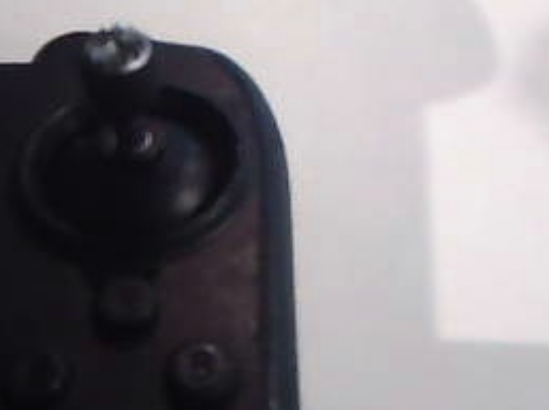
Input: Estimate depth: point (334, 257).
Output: Approx. 17.0 centimetres.
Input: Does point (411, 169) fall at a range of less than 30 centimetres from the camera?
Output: Yes.
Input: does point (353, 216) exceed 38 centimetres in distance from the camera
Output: No.
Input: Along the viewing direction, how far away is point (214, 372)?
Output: Approx. 10.8 centimetres.
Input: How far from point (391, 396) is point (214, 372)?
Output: Approx. 5.6 centimetres.
